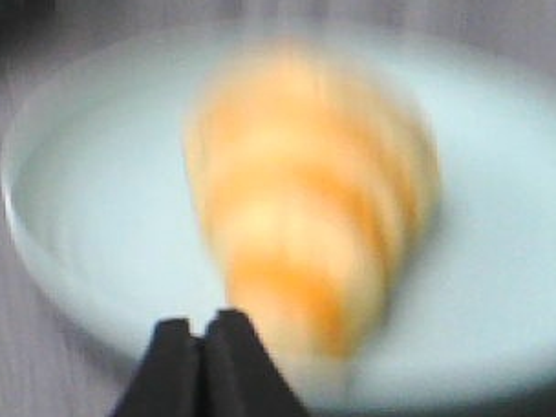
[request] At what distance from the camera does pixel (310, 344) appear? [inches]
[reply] 8.9 in.
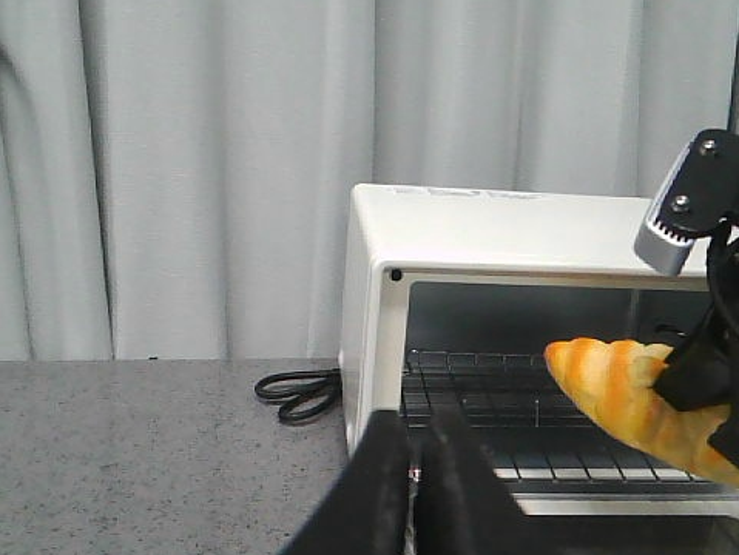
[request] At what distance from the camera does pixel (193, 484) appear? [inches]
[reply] 22.8 in.
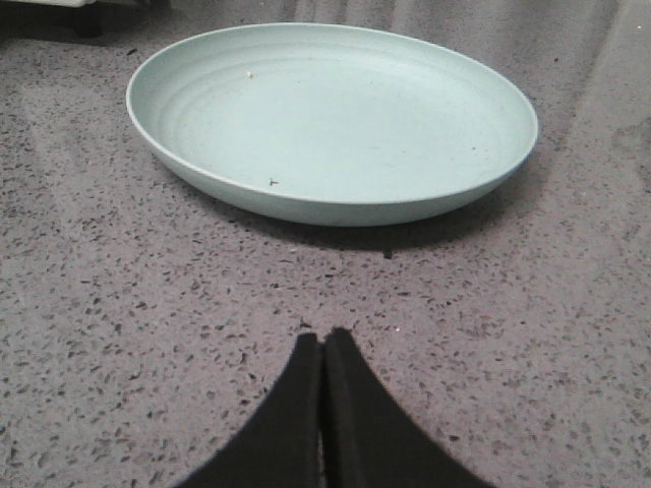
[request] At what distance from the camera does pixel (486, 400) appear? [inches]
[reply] 5.9 in.
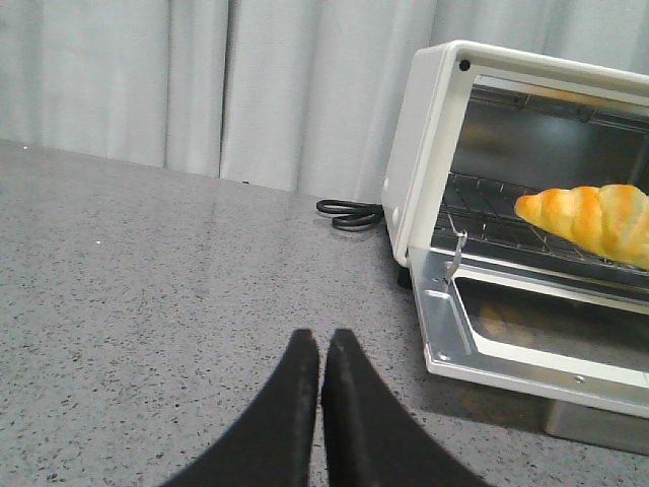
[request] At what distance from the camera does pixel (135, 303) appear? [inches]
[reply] 13.1 in.
